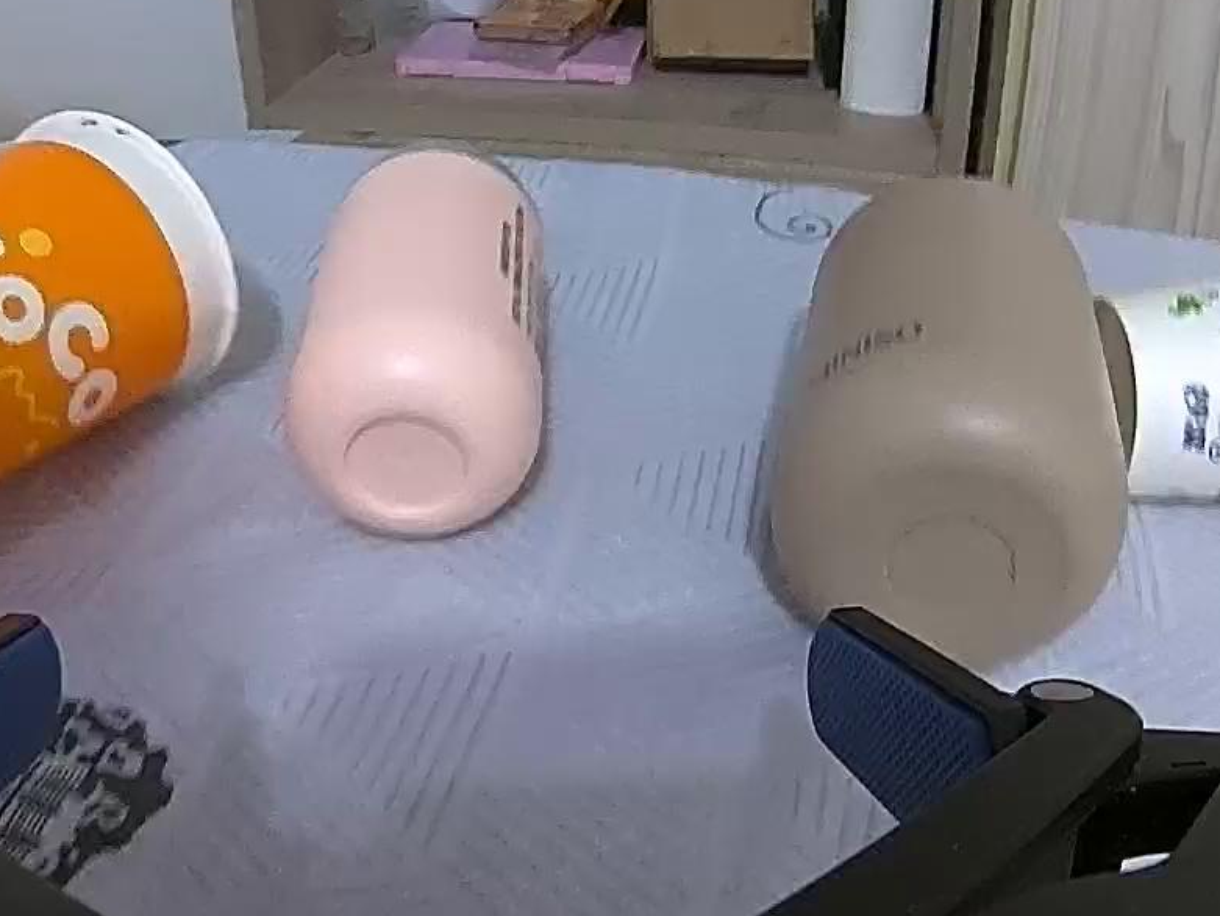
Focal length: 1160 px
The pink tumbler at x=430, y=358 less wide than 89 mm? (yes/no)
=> yes
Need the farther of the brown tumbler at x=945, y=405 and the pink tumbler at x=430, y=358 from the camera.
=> pink tumbler
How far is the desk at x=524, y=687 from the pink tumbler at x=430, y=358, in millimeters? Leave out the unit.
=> 72
